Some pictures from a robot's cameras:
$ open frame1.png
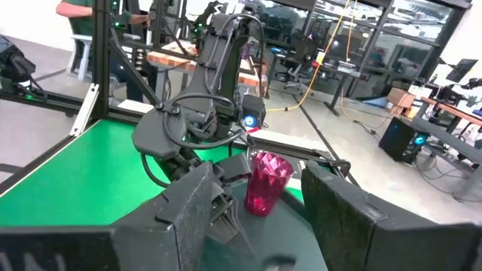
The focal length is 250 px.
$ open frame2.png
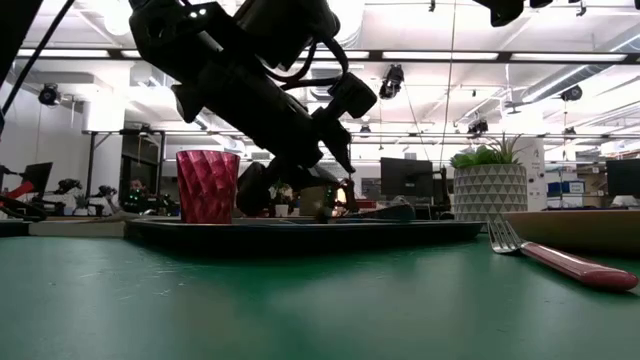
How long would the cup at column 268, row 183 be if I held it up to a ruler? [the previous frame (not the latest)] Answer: 12.7 centimetres
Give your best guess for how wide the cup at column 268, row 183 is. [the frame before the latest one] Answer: 7.1 centimetres
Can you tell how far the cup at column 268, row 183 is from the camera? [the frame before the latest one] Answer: 46.4 centimetres
